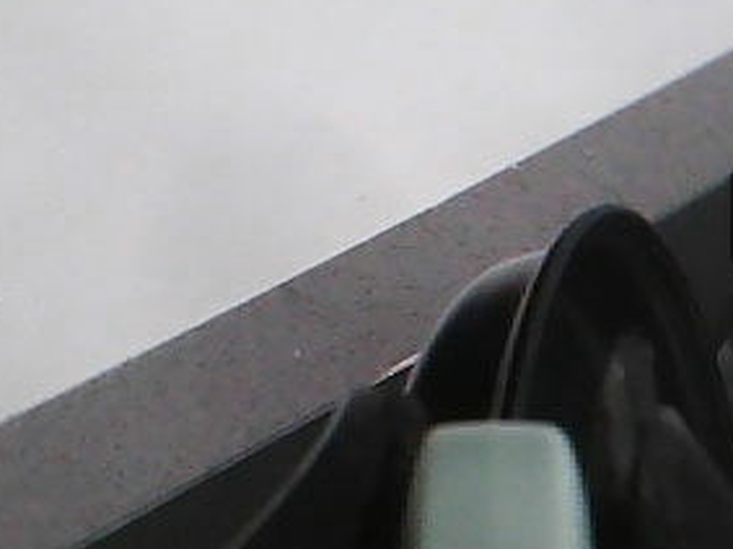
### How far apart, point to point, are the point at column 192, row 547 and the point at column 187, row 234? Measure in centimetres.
roughly 16 cm

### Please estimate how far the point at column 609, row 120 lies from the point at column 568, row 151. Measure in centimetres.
roughly 4 cm

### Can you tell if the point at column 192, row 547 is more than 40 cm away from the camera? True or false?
true

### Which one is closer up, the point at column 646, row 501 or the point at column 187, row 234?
the point at column 646, row 501

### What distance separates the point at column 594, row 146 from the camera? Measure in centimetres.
roughly 73 cm

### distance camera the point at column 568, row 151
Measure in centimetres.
roughly 73 cm

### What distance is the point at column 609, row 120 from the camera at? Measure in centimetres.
roughly 75 cm

